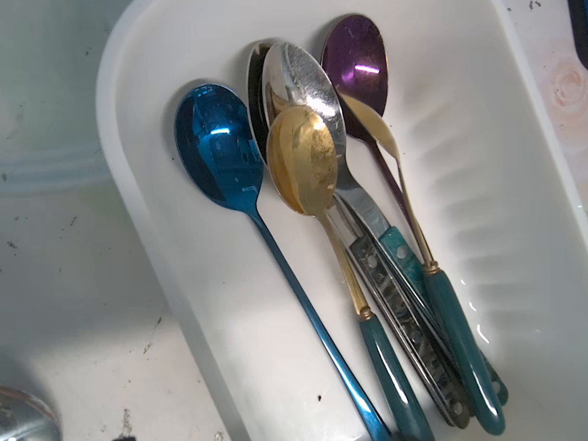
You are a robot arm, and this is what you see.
Suppose a caption reads 'the gold spoon located at (301, 156) appears on the right side of the silver spoon located at (0, 425)'. Is the caption correct?
yes
Approaching the gold spoon located at (301, 156) to sweep it apart from the silver spoon located at (0, 425): come at it from the left or right, in camera terms?
left
Sweeping upward from the bottom border of the picture, would the silver spoon located at (0, 425) be reached before the blue spoon located at (214, 139)?
yes
